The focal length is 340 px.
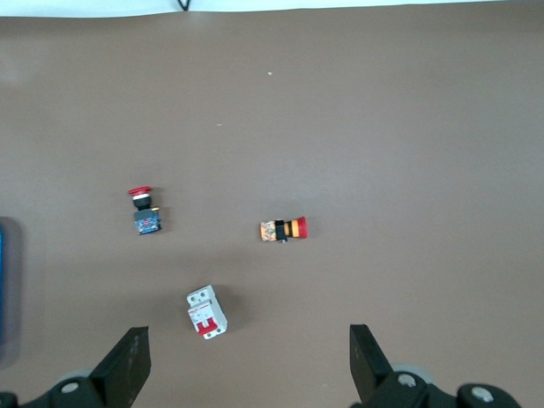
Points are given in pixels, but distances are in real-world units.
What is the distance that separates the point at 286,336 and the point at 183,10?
1.984 ft

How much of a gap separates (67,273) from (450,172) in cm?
70.1

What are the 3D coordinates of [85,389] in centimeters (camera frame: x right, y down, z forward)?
(-5.6, 5.6, 10.2)

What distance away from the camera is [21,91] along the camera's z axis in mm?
596

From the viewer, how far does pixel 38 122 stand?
0.595 m

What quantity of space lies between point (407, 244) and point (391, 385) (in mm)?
541

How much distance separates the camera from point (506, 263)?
0.604 metres

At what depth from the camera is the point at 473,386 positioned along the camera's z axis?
0.098 m

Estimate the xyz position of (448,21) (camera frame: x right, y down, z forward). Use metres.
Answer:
(0.317, -0.329, 0.612)

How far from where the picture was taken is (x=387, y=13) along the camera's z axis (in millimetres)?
610

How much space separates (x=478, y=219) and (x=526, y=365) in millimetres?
274

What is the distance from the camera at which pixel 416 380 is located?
10.2 cm

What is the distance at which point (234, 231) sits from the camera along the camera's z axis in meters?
0.597

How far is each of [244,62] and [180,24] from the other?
0.133 metres

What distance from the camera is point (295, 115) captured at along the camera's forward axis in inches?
23.77

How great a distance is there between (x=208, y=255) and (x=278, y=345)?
0.201m

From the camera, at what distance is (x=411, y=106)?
0.608 meters

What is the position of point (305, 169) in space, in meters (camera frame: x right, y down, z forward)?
(0.059, -0.060, 0.602)
